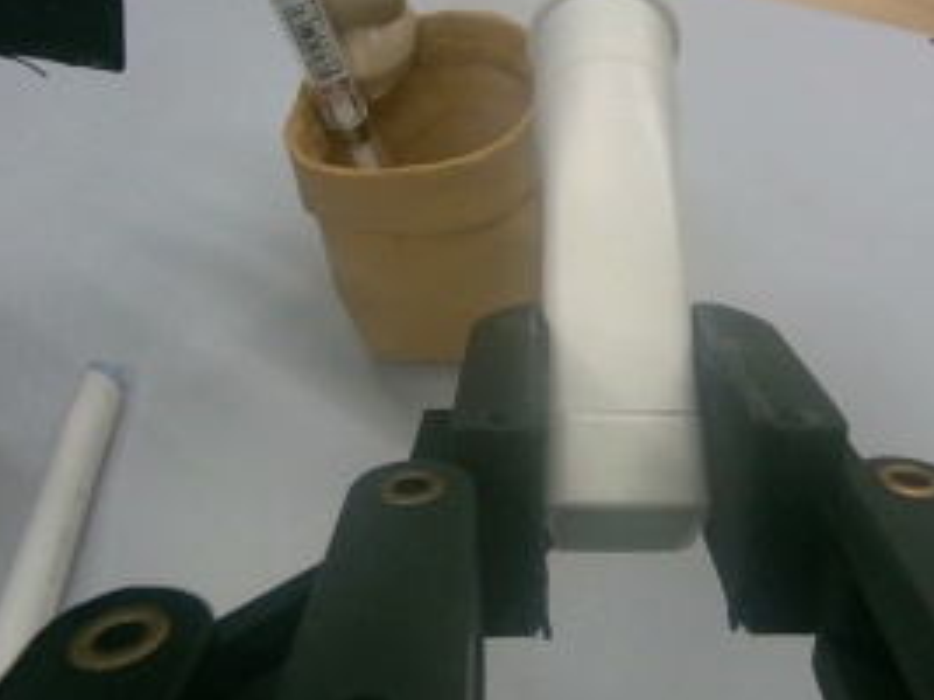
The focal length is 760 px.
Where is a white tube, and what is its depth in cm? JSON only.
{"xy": [627, 488], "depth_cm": 7.8}
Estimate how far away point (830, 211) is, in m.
0.267
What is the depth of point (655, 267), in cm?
9.0
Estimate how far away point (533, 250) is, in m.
0.204
